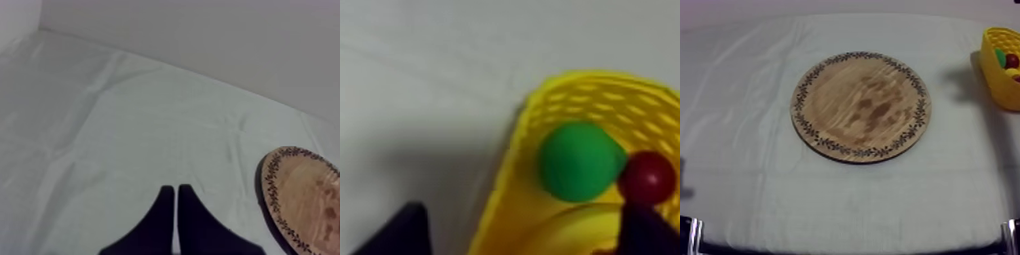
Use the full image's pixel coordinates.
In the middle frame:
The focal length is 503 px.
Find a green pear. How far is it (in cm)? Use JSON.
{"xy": [579, 160], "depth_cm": 37.0}
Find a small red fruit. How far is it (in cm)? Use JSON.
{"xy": [649, 177], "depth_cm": 39.4}
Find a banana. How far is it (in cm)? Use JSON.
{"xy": [546, 246], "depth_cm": 39.1}
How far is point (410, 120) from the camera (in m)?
0.405
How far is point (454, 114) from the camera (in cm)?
41.4
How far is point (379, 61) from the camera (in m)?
0.412
